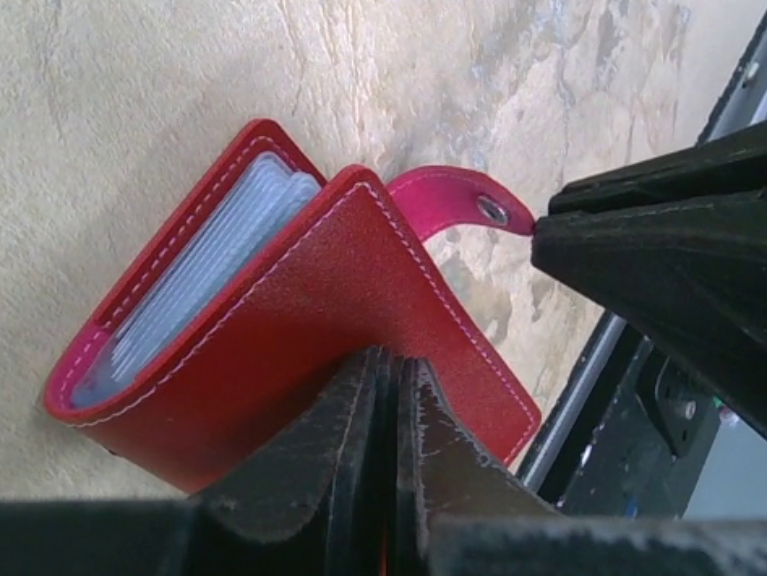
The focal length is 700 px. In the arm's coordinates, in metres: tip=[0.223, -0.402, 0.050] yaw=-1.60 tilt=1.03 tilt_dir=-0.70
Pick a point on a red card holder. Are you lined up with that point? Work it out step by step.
Red card holder: at (339, 289)
Spot straight below the gripper: (279, 335)
Gap right in the picture ≈ -0.010 m (as if seen from straight overhead; perspective puts the point's pixel right of the landing spot)
Gap up in the picture ≈ 0.017 m
Picture right, in the arm's axes = (cos(yaw), sin(yaw)) = (cos(-1.60), sin(-1.60)) = (-0.029, -1.000)
Picture up, in the arm's axes = (-sin(yaw), cos(yaw)) = (1.000, -0.029)
Move = gap right × picture right + gap up × picture up = -0.010 × (-0.029, -1.000) + 0.017 × (1.000, -0.029) = (0.017, 0.010) m
Target = tip + move = (0.223, -0.402) + (0.017, 0.010) = (0.240, -0.392) m
Distance to move = √(0.017² + 0.010²) = 0.01972 m
Lined up (within 0.02 m)? 0.01972 < 0.02, so yes
